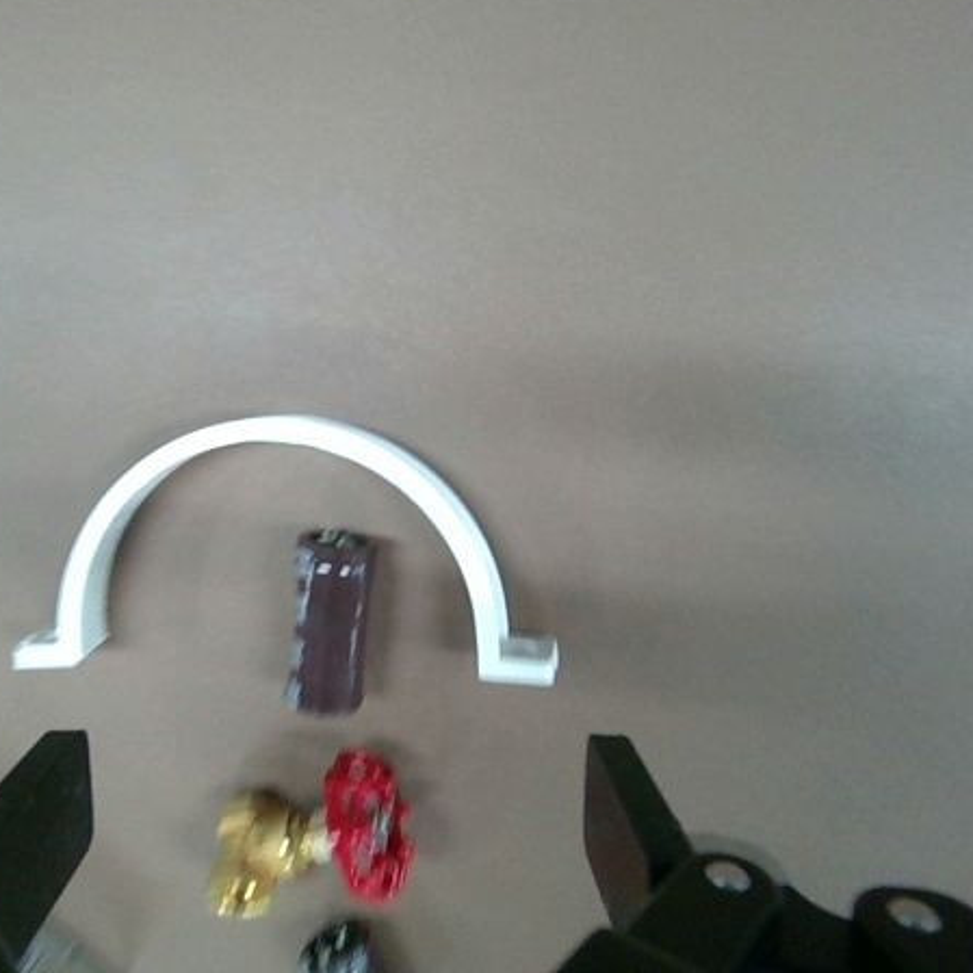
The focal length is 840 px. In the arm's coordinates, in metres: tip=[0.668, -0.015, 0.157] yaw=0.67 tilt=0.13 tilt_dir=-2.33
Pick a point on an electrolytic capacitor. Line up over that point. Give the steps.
Electrolytic capacitor: pixel (332, 623)
Spot straight below the gripper: (416, 585)
Gap right in the picture ≈ -0.027 m
Gap up in the picture ≈ -0.007 m
Picture right, in the arm's axes = (cos(yaw), sin(yaw)) = (cos(0.67), sin(0.67)) = (0.784, 0.621)
Picture up, in the arm's axes = (-sin(yaw), cos(yaw)) = (-0.621, 0.784)
Move = gap right × picture right + gap up × picture up = -0.027 × (0.784, 0.621) + (-0.007) × (-0.621, 0.784) = (-0.017, -0.022) m
Goal = tip + move = (0.668, -0.015) + (-0.017, -0.022) = (0.651, -0.037) m
Distance to move = √((-0.017)² + (-0.022)²) = 0.028 m
Lined up before moving (within 0.02 m)? 0.028 ≥ 0.02, so no
